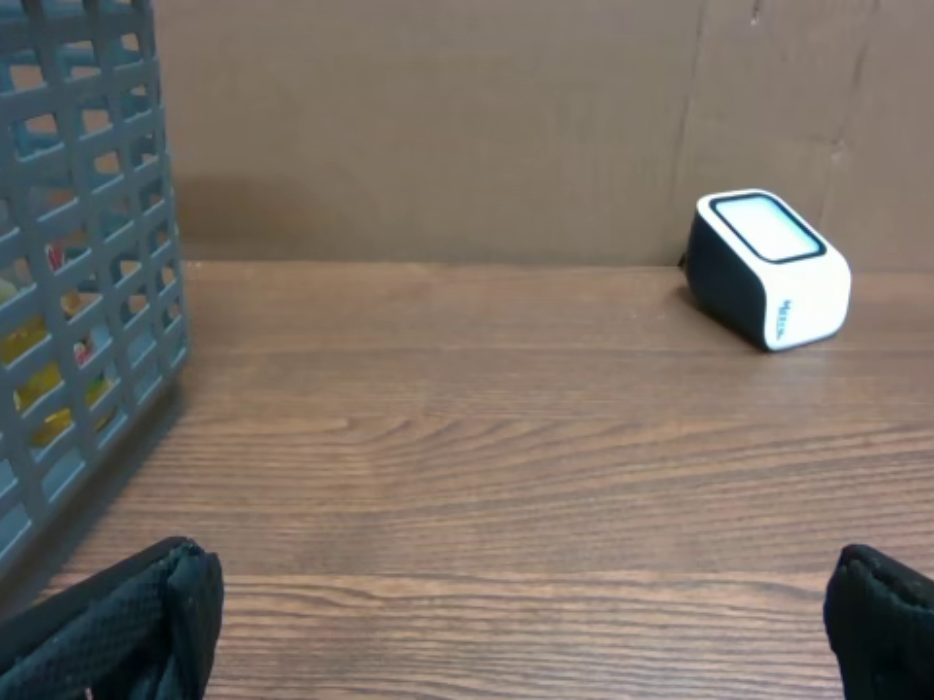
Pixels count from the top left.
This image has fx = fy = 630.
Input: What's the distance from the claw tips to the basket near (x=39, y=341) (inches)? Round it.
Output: Roughly 10 inches.
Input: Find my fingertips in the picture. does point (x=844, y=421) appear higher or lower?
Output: Higher.
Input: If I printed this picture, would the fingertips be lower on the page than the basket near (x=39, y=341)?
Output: Yes.
